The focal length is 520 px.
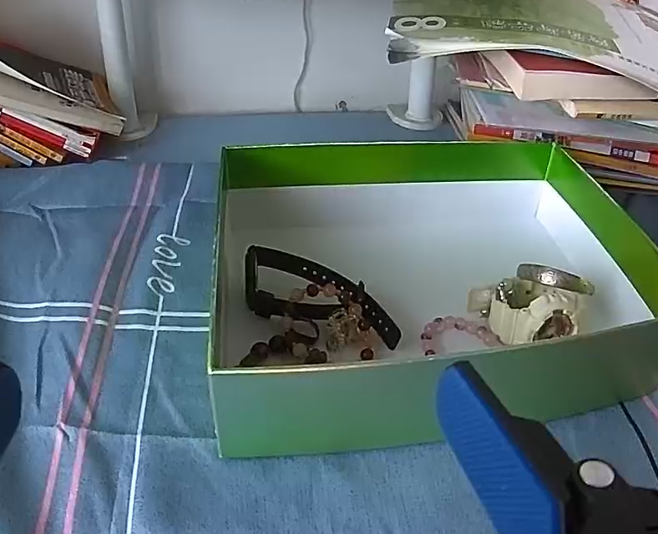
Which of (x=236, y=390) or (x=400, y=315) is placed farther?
(x=400, y=315)

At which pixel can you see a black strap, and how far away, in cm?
[305, 267], 33.3 cm

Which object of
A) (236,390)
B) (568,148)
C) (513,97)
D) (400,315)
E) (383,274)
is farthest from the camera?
(568,148)

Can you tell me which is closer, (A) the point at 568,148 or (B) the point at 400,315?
(B) the point at 400,315

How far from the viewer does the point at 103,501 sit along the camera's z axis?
0.720 feet

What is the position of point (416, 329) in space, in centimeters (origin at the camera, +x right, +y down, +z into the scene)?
(5.7, 4.1, 32.9)

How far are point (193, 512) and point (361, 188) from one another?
0.859ft

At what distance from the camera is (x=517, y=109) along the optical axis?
0.424m

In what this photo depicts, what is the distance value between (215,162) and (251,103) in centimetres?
15.7

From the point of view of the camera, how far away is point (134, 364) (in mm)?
292

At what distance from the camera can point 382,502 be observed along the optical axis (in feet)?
0.779

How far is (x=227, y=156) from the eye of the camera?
0.358 metres

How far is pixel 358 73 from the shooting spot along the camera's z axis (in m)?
0.621

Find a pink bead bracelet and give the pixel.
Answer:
[459,324]

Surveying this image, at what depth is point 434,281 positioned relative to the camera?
366 mm

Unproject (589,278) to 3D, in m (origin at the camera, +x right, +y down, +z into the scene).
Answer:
(0.204, 0.013, 0.363)

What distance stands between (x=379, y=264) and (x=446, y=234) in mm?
70

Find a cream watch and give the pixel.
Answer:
(536, 316)

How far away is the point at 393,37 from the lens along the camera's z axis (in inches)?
14.61

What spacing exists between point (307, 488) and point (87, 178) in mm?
349

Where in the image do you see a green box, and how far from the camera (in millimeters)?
(394, 425), 245 millimeters
